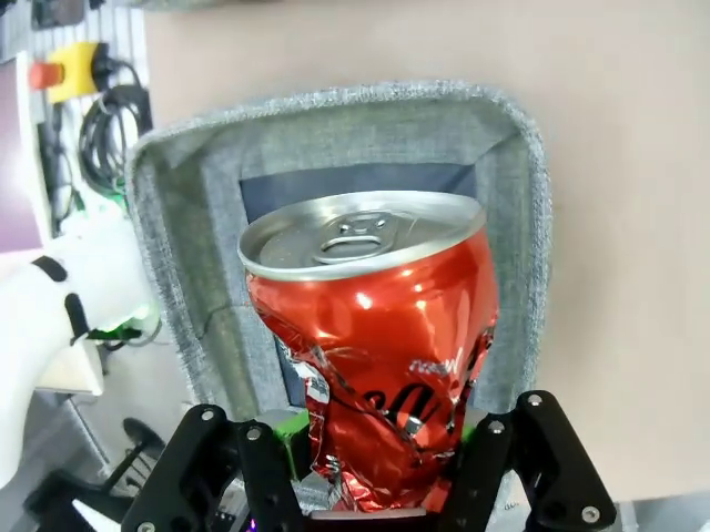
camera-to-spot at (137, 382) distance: 2000mm
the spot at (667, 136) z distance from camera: 190mm
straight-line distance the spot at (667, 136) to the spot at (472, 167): 135mm
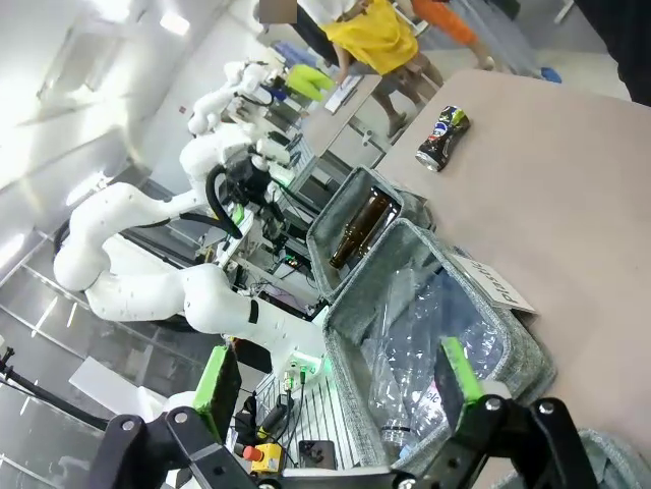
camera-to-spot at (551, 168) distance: 448mm
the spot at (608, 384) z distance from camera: 258mm
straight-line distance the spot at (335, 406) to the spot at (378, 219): 441mm
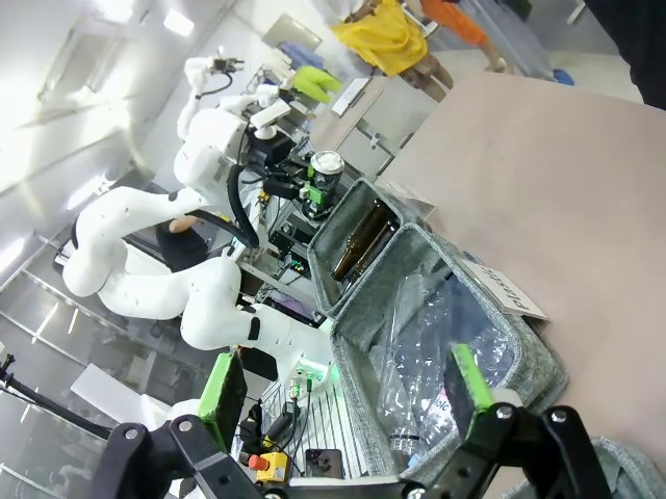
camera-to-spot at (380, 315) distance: 585mm
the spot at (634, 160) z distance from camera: 349mm
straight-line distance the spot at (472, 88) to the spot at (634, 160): 516mm
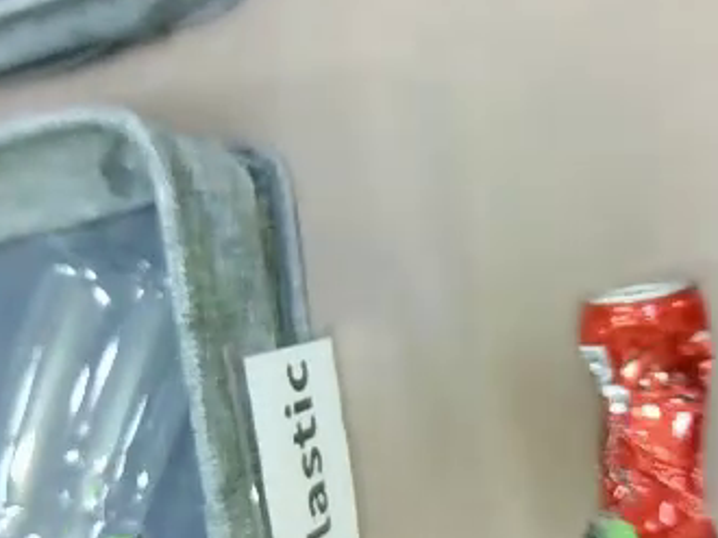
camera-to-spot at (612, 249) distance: 344mm
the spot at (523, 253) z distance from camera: 349mm
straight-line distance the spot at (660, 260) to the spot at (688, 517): 115mm
